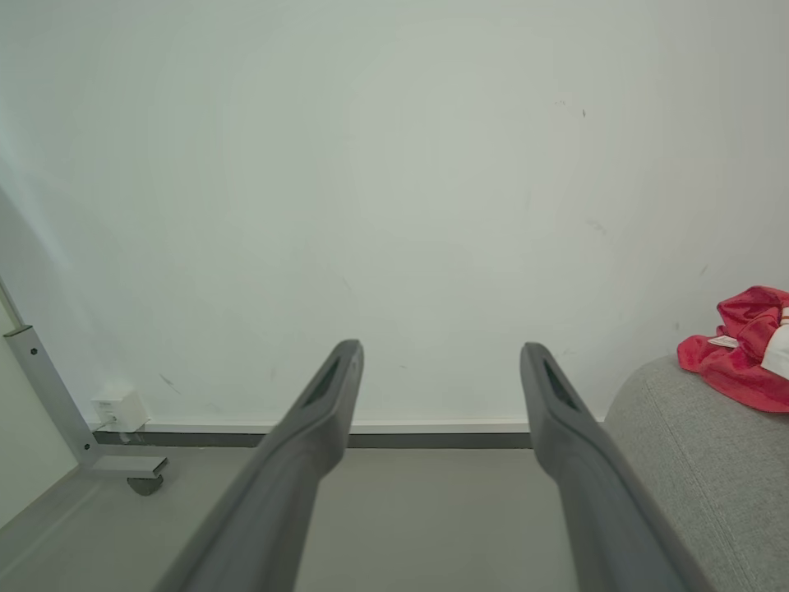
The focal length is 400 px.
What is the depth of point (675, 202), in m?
0.577
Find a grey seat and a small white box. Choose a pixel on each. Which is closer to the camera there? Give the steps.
Grey seat: pixel (720, 455), depth ~ 30.6 cm
Small white box: pixel (121, 409), depth ~ 87.0 cm
Compare the depths: 30.6 < 87.0
Answer: grey seat
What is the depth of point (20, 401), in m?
0.694
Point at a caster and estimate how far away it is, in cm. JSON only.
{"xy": [146, 486], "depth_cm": 80.1}
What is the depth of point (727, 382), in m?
0.353
